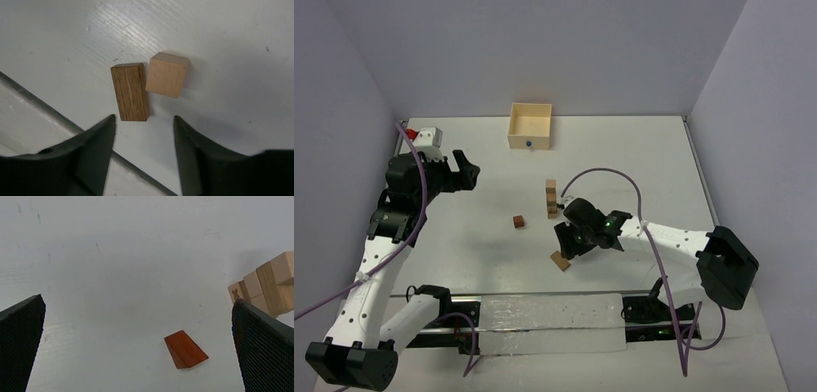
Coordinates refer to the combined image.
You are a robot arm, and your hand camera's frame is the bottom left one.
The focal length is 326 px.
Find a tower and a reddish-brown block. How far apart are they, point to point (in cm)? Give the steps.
Tower: at (274, 284), depth ≈ 37.3 cm
Reddish-brown block: at (185, 350), depth ≈ 40.2 cm
Gap across the image ≈ 12.9 cm
Depth gap = 40.2 − 37.3 = 2.9 cm
Total distance = √(gap across the image² + depth gap²) = √(12.9² + 2.9²) = 13.2 cm
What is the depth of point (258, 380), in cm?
11.0
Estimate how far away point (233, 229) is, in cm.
50.7
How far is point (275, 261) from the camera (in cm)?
36.5
